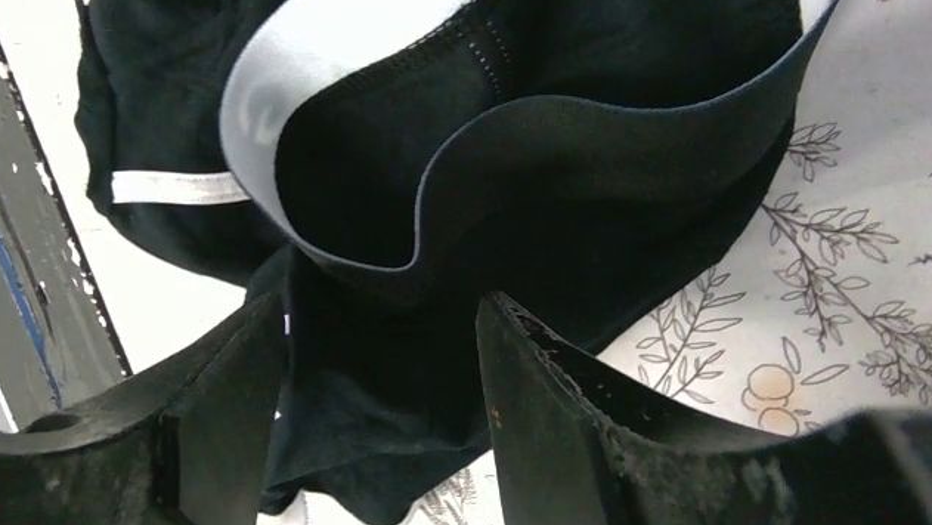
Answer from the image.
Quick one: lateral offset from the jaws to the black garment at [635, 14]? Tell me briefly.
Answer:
5.3 cm to the right, roughly.
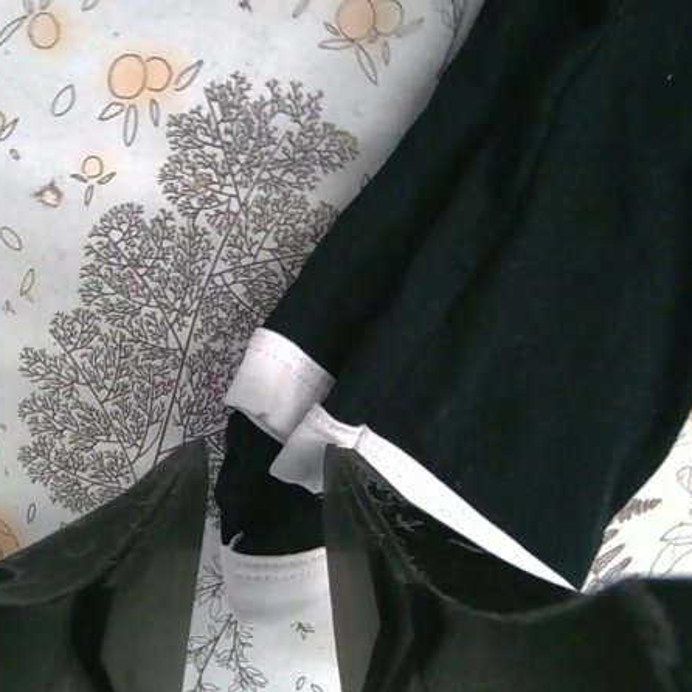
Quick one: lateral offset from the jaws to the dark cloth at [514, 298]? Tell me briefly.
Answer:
5.9 cm to the right, roughly.
